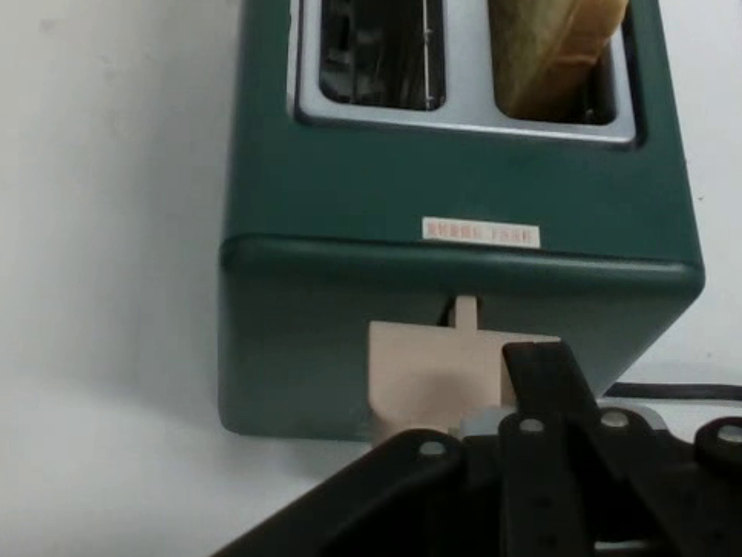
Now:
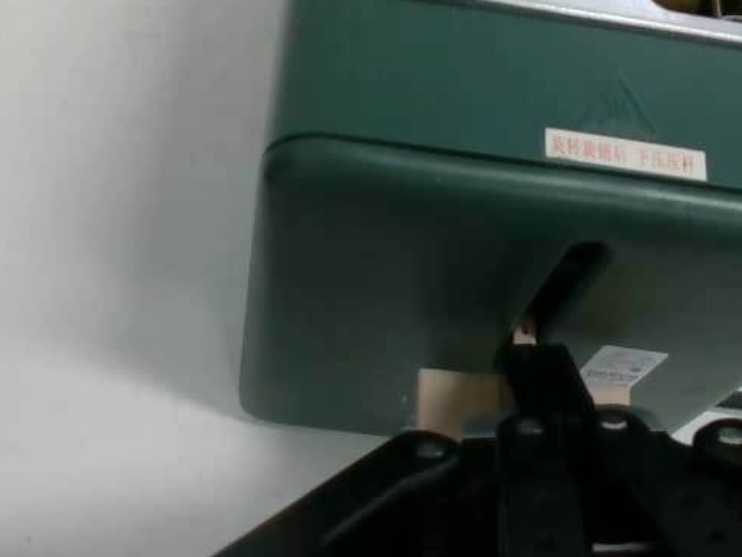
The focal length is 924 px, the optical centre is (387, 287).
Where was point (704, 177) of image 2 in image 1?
[538, 244]
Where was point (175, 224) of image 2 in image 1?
[158, 275]
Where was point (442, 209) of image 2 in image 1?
[351, 280]
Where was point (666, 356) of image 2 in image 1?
hidden
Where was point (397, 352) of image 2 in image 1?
[340, 377]
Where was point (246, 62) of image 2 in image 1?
[209, 130]
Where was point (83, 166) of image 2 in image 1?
[77, 231]
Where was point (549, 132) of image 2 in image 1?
[425, 220]
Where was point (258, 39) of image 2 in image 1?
[219, 109]
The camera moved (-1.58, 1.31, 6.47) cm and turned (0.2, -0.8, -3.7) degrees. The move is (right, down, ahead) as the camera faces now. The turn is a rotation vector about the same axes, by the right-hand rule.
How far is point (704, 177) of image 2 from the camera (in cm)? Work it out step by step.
Same point in image 1: (538, 244)
Lens distortion: small
Without the rotation = (538, 244) rotated by (-0.2, 0.8, 3.7) degrees = (554, 257)
Disparity in x = 554 - 704 = -150 px
Pixels from centre = 554 - 387 = 167 px
Depth = (focal length × move right - pixels from centre × move ahead) / disparity = (924 × (-1.58) - 167 × 6.47) / (-150) = (-1459.92 - 1080.49) / (-150) = -2540.41 / (-150) = 16.9 cm
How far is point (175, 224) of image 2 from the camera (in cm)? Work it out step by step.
Same point in image 1: (158, 275)
Lens distortion: small
Without the rotation = (158, 275) rotated by (-0.2, 0.8, 3.7) degrees = (173, 264)
Disparity in y = 264 - 224 = 40 px
Pixels from centre = 264 - 287 = -23 px
Depth = (focal length × move down - pixels from centre × move ahead) / disparity = (924 × 1.31 - (-23) × 6.47) / 40 = (1210.44 - (-148.81)) / 40 = 1359.25 / 40 = 34.0 cm
